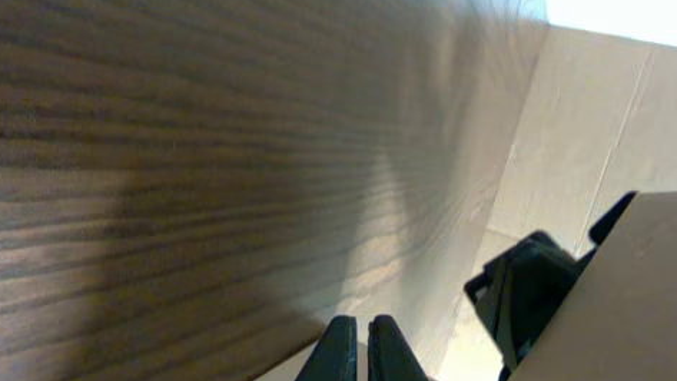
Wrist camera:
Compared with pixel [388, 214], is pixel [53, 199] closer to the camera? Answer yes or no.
Yes.
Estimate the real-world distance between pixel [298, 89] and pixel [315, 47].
About 0.7in apart.
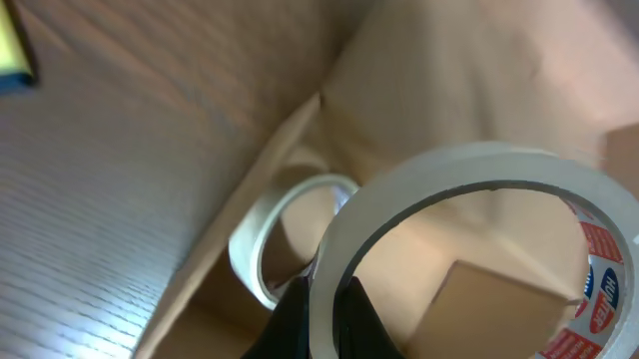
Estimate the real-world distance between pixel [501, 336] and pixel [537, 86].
About 6.8in apart.
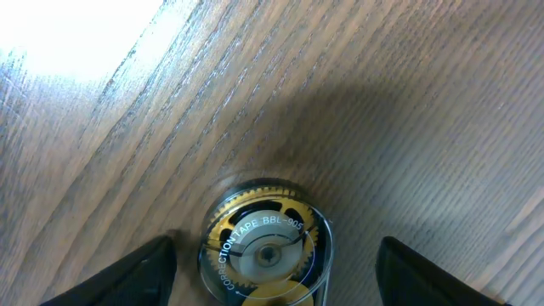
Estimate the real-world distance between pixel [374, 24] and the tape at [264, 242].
About 3.3in apart.
